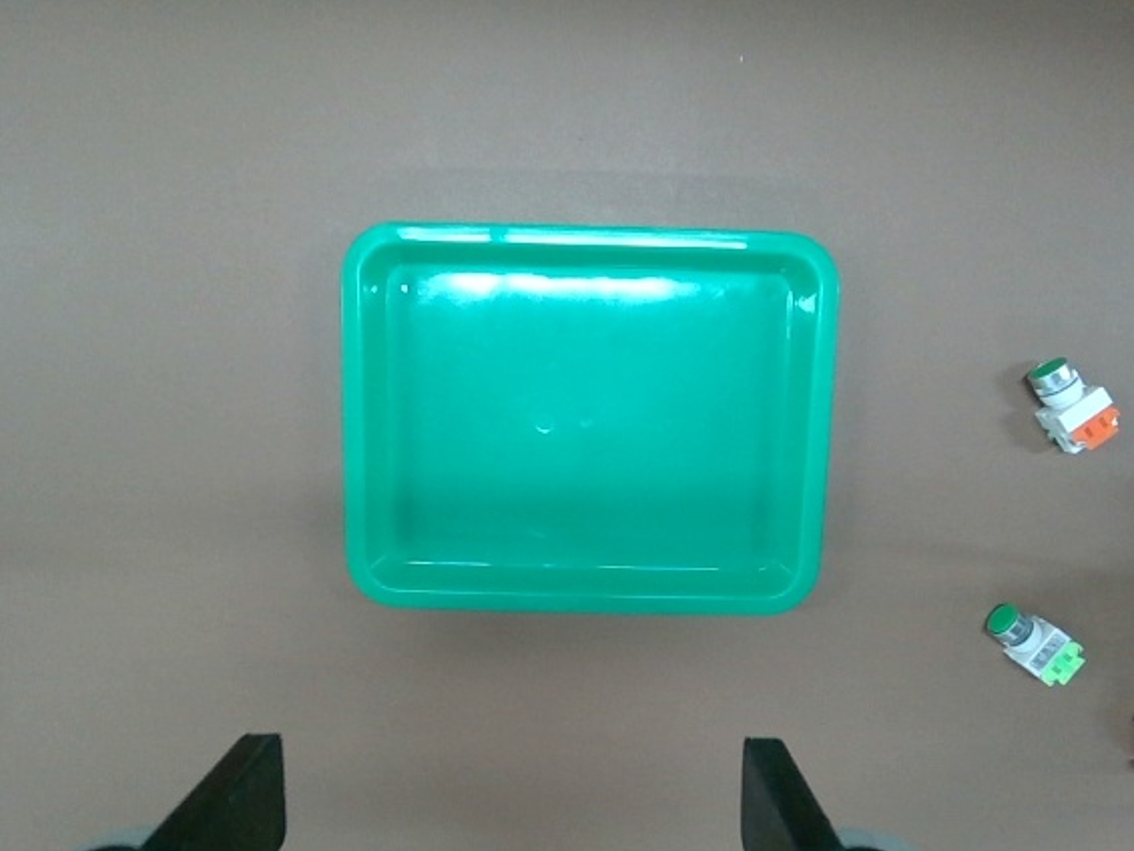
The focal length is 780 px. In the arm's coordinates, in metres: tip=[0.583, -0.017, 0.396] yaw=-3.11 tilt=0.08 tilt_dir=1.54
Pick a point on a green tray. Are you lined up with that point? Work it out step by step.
Green tray: at (587, 410)
Where the gripper would land: (552, 454)
Error right in the picture ≈ 0.025 m
Error up in the picture ≈ 0.031 m
Picture right, in the arm's axes = (cos(yaw), sin(yaw)) = (cos(-3.11), sin(-3.11)) = (-1.000, -0.032)
Picture up, in the arm's axes = (-sin(yaw), cos(yaw)) = (0.032, -1.000)
Move = error right * picture right + error up * picture up = 0.025 * (-1.000, -0.032) + 0.031 * (0.032, -1.000) = (-0.024, -0.032) m
New position = tip + move = (0.583, -0.017) + (-0.024, -0.032) = (0.559, -0.049) m
Length of the move = sqrt((-0.024)^2 + (-0.032)^2) = 0.040 m
Lined up (within 0.02 m)? 0.040 >= 0.02, so no
